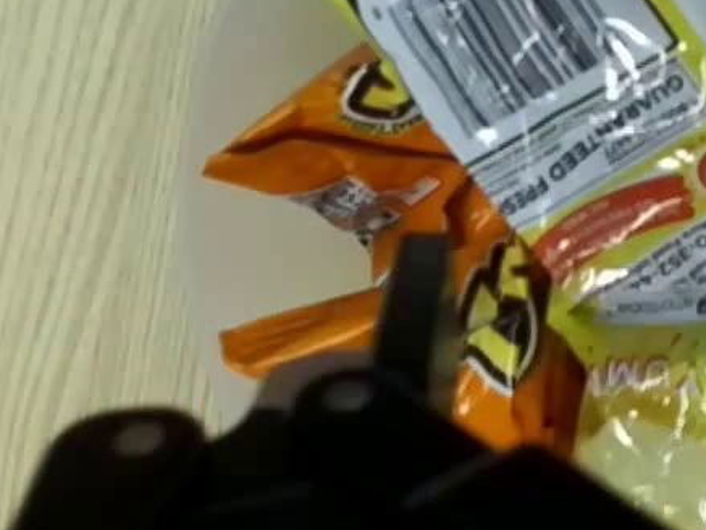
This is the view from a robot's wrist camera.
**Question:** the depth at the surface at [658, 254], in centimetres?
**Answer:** about 18.5 centimetres

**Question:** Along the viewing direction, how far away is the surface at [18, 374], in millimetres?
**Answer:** about 349 millimetres

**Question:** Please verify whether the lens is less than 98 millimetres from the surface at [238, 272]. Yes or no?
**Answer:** no

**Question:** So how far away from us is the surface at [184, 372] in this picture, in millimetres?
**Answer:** about 337 millimetres

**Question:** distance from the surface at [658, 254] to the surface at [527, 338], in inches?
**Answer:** about 1.1 inches

